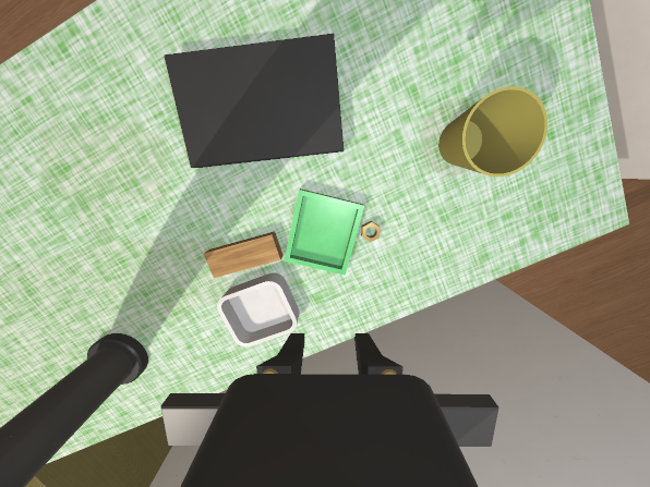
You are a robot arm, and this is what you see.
pixel (473,268) depth estimate = 16.6 in
extra camera distance the tray at (323,231) compared to the box at (257,100) = 2.7 in
the block at (243,254) camera distance = 15.7 in
the nut at (371,236) depth estimate = 15.9 in
est. distance the tray at (323,231) to the box at (257,100) = 7.4 in
